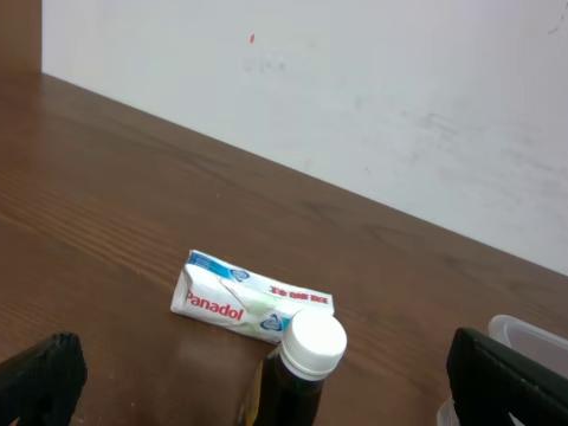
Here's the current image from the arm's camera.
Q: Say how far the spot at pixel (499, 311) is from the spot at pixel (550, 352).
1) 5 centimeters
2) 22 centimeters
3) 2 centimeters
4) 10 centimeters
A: 2) 22 centimeters
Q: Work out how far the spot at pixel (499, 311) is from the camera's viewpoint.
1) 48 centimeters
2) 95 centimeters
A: 1) 48 centimeters
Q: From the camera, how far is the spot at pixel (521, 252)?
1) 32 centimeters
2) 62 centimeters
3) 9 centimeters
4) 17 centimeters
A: 2) 62 centimeters
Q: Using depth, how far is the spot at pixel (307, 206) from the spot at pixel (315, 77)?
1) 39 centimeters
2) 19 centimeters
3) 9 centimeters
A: 2) 19 centimeters
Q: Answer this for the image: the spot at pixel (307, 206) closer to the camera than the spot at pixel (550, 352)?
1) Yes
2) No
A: 2) No
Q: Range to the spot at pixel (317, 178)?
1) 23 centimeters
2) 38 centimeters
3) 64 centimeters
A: 3) 64 centimeters
